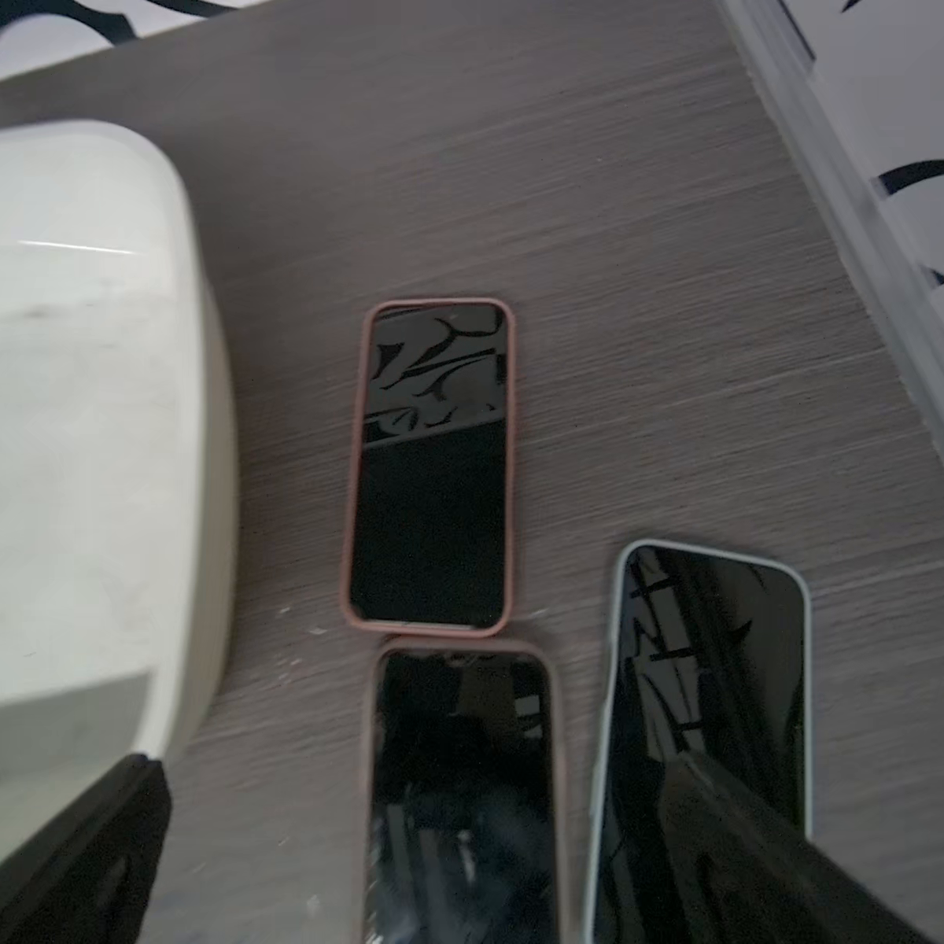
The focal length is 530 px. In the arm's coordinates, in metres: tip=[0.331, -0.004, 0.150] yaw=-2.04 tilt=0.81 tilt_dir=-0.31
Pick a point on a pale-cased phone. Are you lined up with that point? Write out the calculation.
Pale-cased phone: at (708, 695)
Where the gripper would land if lowered straight down: (487, 716)
Offset right in the image: about 0.088 m
Offset up in the image: about 0.009 m
Image right, in the arm's axes = (cos(yaw), sin(yaw)) = (cos(-2.04), sin(-2.04)) = (-0.452, -0.892)
Image up, in the arm's axes = (-sin(yaw), cos(yaw)) = (0.892, -0.452)
Move = offset right * image right + offset up * image up = 0.088 * (-0.452, -0.892) + 0.009 * (0.892, -0.452) = (-0.032, -0.083) m
Goal = tip + move = (0.331, -0.004) + (-0.032, -0.083) = (0.299, -0.087) m
Distance to move = sqrt((-0.032)^2 + (-0.083)^2) = 0.089 m
Lined up (within 0.02 m)? 0.089 >= 0.02, so no
